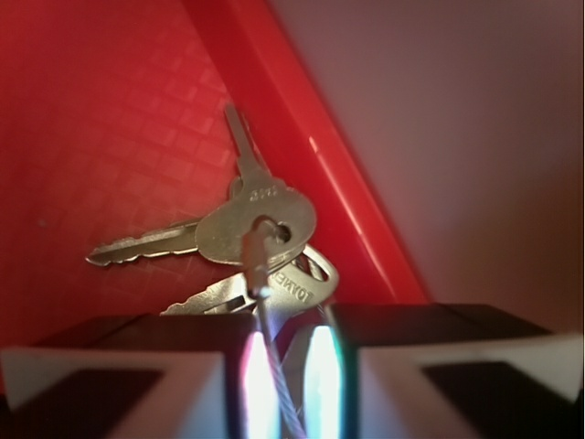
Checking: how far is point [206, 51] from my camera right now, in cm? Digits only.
10.2

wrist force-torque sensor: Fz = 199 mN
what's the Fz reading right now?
Fz is reading 199 mN.

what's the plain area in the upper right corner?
It's a smooth, plain greyish surface outside the red container.

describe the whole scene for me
A few silver metal keys are held together on a thin wire cable and lie in a red plastic container with a textured bottom. The gripper's jaws are at the bottom of the frame, with the cable running down between them. A plain greyish surface fills the upper right.

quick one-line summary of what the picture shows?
A wrist camera view of silver keys on a wire cable in a red container, with the gripper's jaws at the bottom.

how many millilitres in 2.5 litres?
2500 mL

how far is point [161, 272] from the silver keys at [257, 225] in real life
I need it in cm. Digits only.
3.0

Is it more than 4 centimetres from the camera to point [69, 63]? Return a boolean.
True

